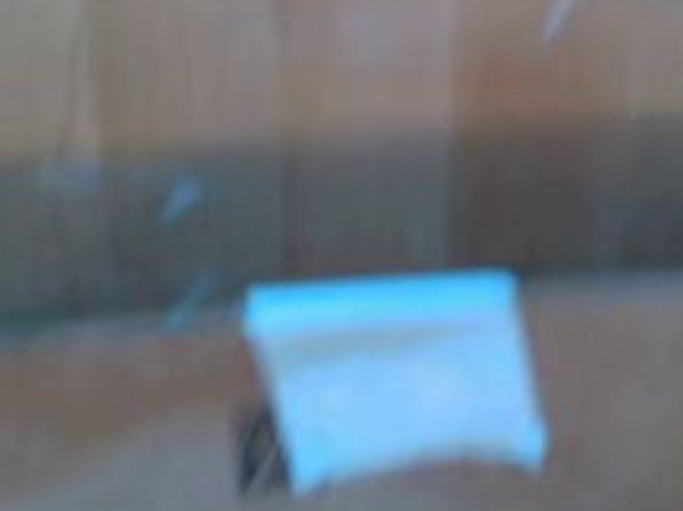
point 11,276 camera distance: 33.1 cm
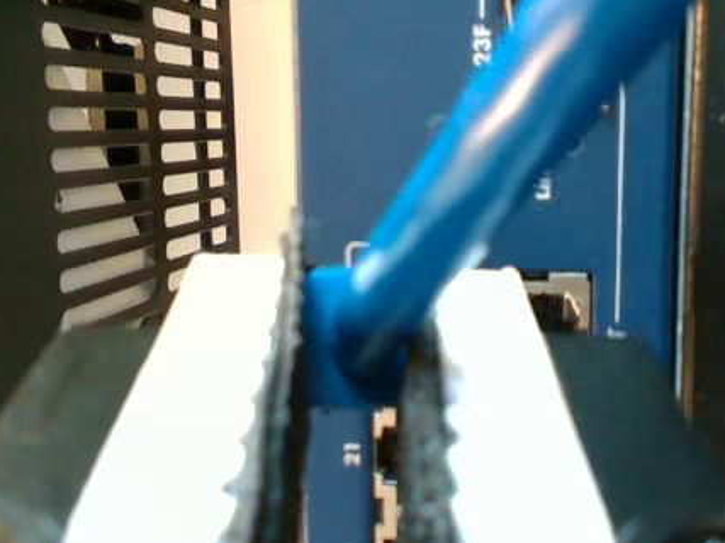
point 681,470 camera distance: 7.5 cm
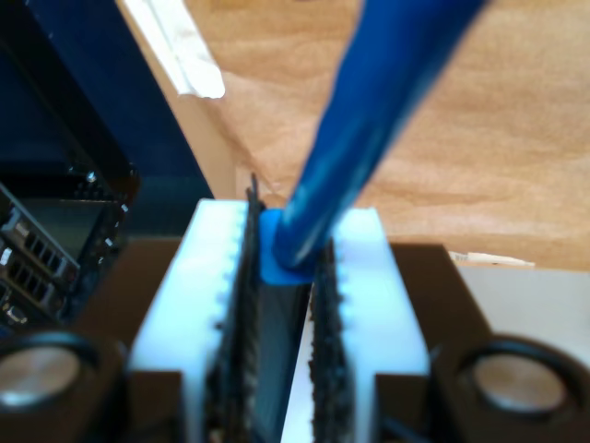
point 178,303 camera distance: 7.8 cm
